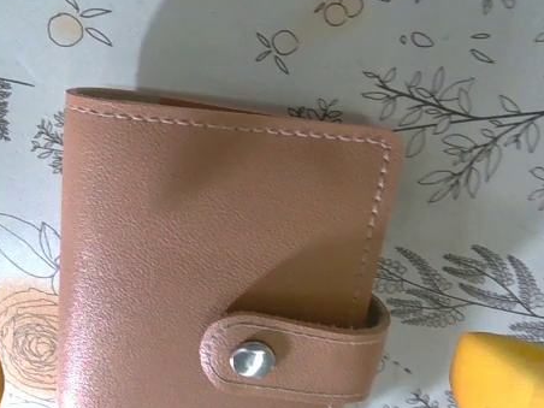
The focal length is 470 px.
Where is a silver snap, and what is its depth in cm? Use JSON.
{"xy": [250, 360], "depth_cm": 10.2}
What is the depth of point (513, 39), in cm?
10.4
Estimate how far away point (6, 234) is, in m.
0.129
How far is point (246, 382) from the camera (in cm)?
10.6
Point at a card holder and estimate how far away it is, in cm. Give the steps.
Pixel: (218, 255)
Opposite edges: (60, 278), (370, 289)
Apparent size = √((370 - 60)² + (289 - 278)²) = 310 px
Physical size ≈ 7.1 cm
Distance = focal length · physical size / apparent size = 470 · 7.1 / 310 = 10.8 cm
